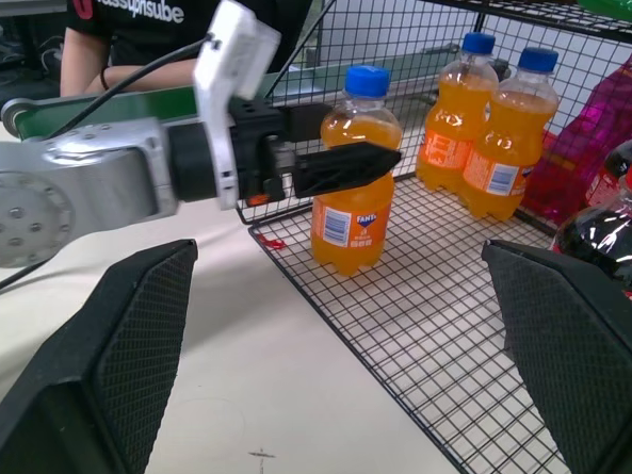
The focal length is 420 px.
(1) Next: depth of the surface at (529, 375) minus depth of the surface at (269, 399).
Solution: -0.172m
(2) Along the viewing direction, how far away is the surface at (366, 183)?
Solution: 0.278m
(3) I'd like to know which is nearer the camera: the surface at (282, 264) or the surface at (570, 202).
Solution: the surface at (282, 264)
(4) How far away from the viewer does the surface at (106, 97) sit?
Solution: 0.305m
